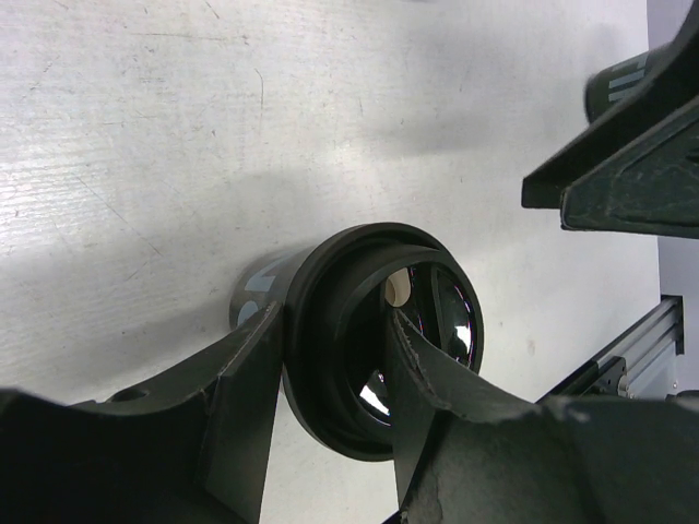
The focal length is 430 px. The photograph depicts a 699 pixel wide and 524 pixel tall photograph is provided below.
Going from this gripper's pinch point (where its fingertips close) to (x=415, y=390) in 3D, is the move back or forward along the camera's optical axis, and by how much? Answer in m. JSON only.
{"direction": "back", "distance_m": 0.071}

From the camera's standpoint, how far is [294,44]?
24.1 centimetres

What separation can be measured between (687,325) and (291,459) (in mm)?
679

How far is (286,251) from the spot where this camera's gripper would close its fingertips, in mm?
102

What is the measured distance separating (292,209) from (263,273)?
0.04m

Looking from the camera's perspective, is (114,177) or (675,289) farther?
(675,289)

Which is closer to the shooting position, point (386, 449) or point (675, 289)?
point (386, 449)

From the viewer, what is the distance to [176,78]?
203 mm

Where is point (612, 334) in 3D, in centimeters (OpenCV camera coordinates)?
(31.8, 8.1, 51.1)

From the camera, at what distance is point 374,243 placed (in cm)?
16.0

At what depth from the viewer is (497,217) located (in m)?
0.36

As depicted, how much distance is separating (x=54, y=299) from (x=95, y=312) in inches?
0.66

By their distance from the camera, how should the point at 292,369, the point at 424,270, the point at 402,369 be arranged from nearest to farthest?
1. the point at 402,369
2. the point at 292,369
3. the point at 424,270

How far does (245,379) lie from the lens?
93mm

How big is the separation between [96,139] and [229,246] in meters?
0.08

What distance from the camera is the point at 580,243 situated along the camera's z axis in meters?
0.45

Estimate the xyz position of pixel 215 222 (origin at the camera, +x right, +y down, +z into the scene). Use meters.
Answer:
(-0.067, -0.023, 0.218)

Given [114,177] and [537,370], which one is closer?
[114,177]

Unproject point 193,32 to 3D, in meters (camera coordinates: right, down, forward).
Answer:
(-0.075, -0.114, 0.207)

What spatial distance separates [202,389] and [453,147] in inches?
11.51

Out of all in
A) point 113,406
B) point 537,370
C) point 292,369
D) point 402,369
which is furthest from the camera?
point 537,370

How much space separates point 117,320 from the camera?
0.19m

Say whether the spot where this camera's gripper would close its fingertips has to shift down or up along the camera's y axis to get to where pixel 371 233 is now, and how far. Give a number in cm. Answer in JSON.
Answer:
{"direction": "up", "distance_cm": 2.9}

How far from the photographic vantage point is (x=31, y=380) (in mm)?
174

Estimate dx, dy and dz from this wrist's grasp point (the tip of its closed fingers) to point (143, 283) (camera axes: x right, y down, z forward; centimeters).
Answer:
(-9.0, -1.0, 4.9)

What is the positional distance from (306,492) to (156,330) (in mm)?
137

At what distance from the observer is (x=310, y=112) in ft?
0.82
